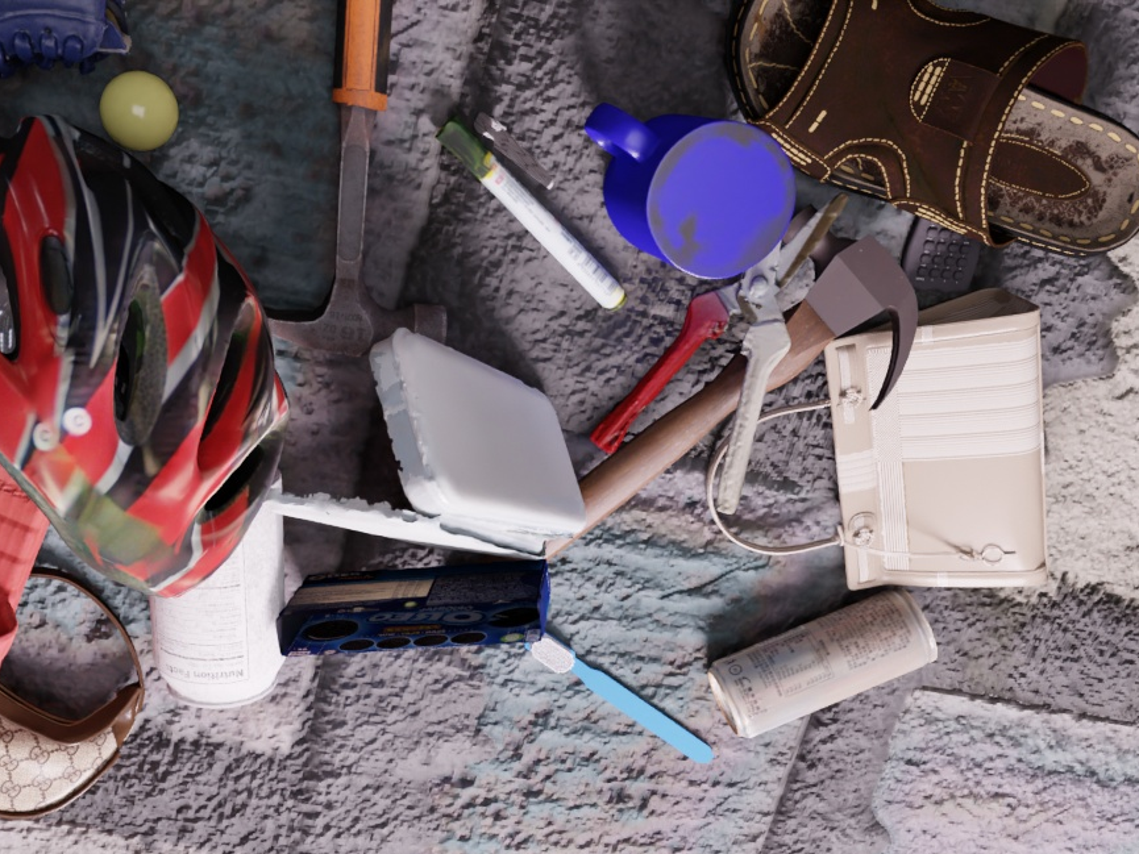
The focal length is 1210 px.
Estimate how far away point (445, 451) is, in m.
0.59
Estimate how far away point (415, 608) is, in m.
0.69
